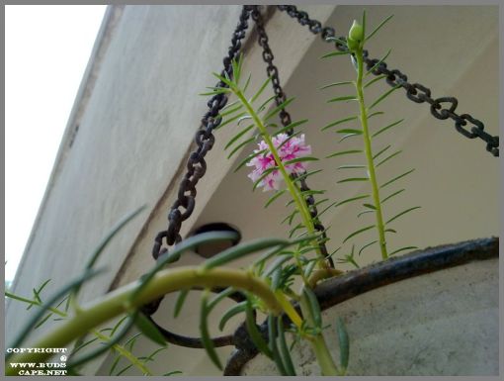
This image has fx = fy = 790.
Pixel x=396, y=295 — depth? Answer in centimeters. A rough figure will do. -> It's about 33 cm away.
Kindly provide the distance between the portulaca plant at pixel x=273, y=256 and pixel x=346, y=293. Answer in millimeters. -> Just about 43 mm.
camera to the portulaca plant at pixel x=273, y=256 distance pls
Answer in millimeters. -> It's about 358 mm away.
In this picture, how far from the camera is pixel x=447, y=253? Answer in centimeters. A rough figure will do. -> 32 cm, roughly.
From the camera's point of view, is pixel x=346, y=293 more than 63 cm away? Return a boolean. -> False
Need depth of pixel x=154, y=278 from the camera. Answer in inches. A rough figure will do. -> The camera is 10 in from pixel x=154, y=278.
